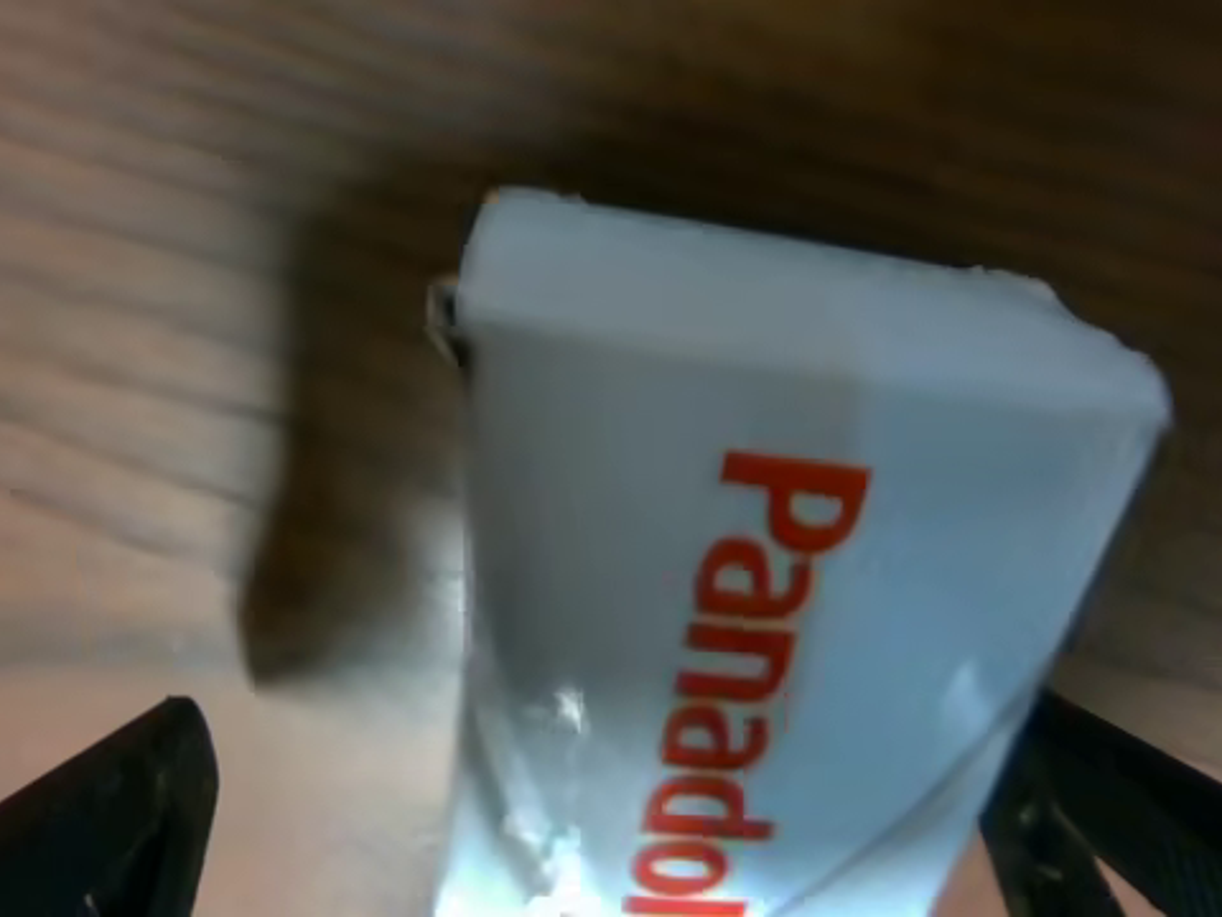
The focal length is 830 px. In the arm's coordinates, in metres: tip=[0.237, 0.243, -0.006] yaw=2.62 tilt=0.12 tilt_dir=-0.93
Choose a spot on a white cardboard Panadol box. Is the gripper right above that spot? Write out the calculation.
White cardboard Panadol box: pixel (815, 436)
Where the gripper would land: (579, 713)
Offset right in the picture ≈ 0.018 m
Offset up in the picture ≈ 0.049 m
Picture right, in the arm's axes = (cos(yaw), sin(yaw)) = (cos(2.62), sin(2.62)) = (-0.867, 0.498)
Picture up, in the arm's axes = (-sin(yaw), cos(yaw)) = (-0.498, -0.867)
Move = offset right × picture right + offset up × picture up = 0.018 × (-0.867, 0.498) + 0.049 × (-0.498, -0.867) = (-0.040, -0.034) m
Target = tip + move = (0.237, 0.243) + (-0.040, -0.034) = (0.197, 0.209) m
Distance to move = √((-0.040)² + (-0.034)²) = 0.052 m
Lined up (within 0.02 m)? 0.052 ≥ 0.02, so no
